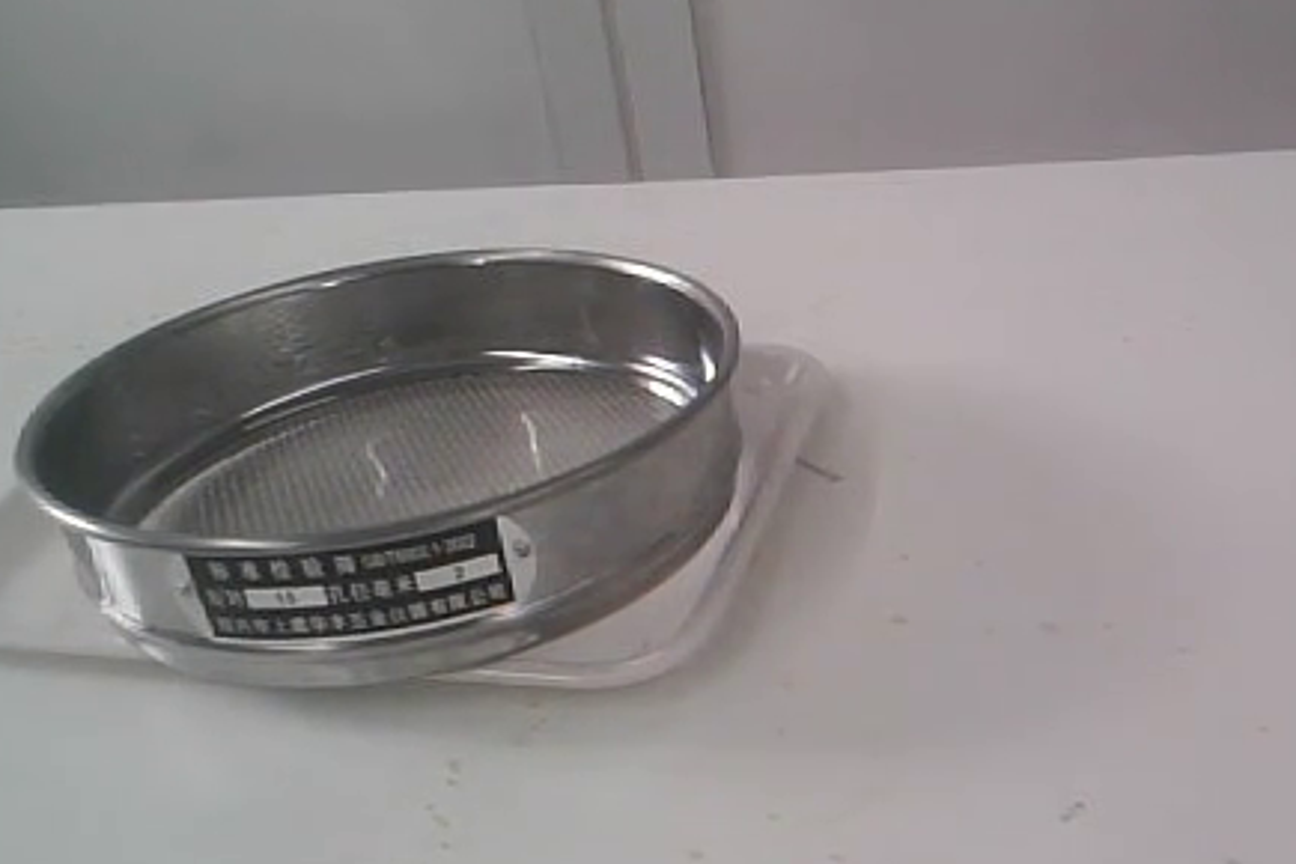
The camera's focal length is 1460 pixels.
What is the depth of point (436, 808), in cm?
37.0
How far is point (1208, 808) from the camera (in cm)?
34.5
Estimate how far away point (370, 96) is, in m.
0.85
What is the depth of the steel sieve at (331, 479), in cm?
39.0
